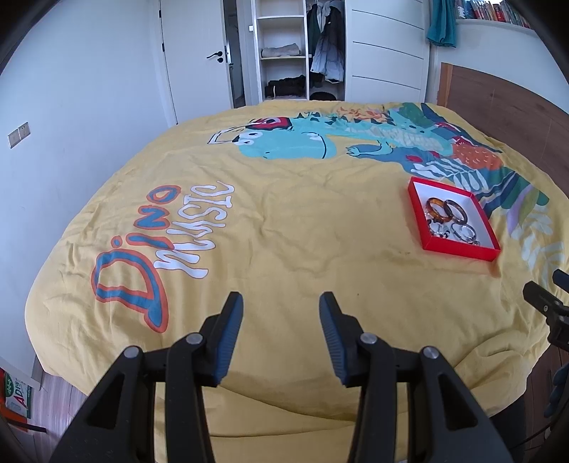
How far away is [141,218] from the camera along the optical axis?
437 mm

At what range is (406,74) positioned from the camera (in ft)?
3.829

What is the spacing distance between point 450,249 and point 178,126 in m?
1.381

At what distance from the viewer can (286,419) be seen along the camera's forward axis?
17.5 cm

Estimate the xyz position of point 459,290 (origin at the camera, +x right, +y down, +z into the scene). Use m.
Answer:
(0.297, 0.085, 0.268)

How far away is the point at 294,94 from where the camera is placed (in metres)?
1.511

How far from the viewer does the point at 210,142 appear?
75.5cm

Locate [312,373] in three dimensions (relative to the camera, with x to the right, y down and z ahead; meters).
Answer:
(0.036, 0.156, 0.220)

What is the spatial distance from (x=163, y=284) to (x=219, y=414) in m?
0.215

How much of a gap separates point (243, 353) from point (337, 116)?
1.064m

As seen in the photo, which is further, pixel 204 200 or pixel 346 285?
pixel 204 200

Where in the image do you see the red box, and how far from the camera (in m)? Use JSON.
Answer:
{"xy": [458, 251], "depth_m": 0.321}

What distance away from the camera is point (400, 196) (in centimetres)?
45.7

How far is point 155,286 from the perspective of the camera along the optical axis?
11.93 inches

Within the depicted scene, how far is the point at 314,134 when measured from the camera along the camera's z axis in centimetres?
74.2

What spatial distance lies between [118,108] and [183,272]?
1968mm

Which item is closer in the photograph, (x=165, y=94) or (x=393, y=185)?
(x=393, y=185)
